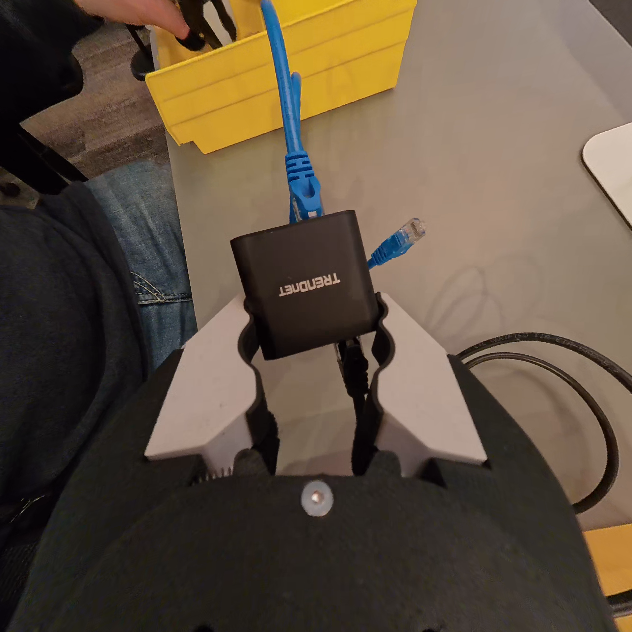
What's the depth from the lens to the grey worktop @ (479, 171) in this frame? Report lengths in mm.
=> Looks like 298 mm.
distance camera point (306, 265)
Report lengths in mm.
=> Estimated at 105 mm.
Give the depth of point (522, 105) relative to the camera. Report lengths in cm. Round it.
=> It's roughly 31 cm from the lens.
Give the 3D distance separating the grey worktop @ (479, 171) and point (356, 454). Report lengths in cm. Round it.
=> Looks like 33 cm.
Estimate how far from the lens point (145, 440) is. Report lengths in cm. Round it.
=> It's about 6 cm away.
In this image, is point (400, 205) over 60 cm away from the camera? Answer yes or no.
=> No
